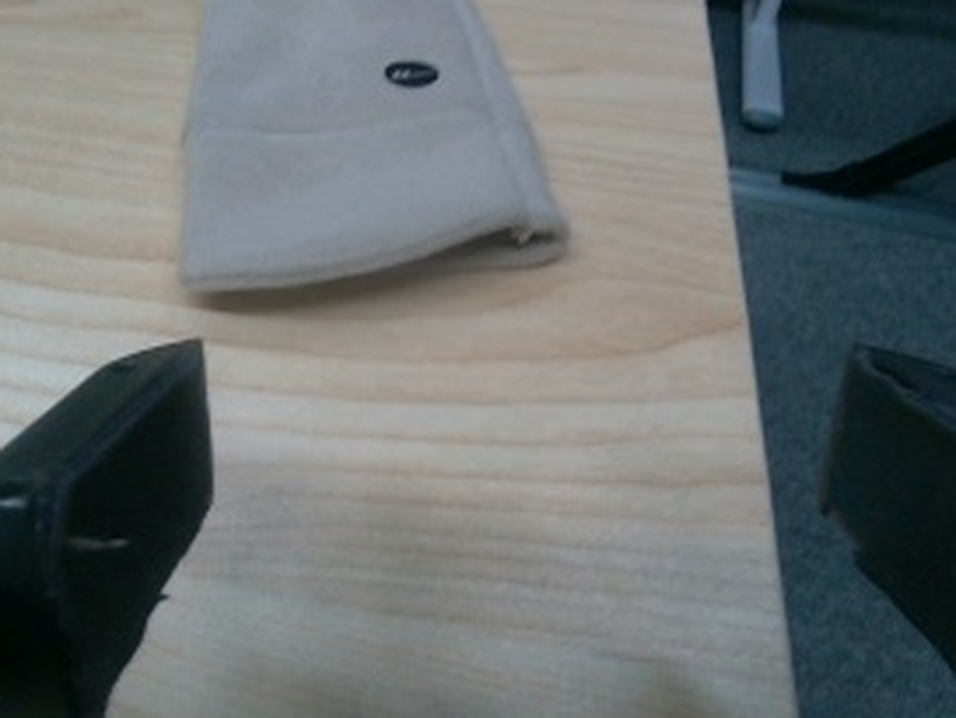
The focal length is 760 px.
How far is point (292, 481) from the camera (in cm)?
13.4
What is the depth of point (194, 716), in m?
0.108
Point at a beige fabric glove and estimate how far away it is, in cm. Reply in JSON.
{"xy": [365, 166], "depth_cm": 17.9}
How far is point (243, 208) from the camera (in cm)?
17.2
